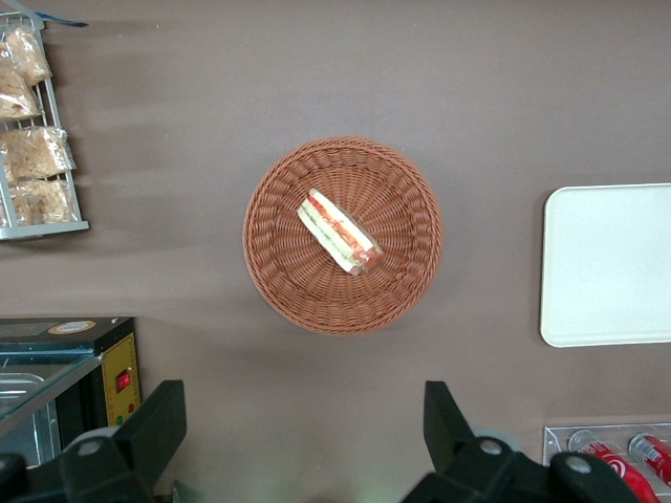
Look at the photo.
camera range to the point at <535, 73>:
0.59 m
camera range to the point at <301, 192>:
0.59 m
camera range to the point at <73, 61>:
0.57 m
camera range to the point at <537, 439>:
0.69 m
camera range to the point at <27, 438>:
0.51 m
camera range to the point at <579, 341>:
0.65 m
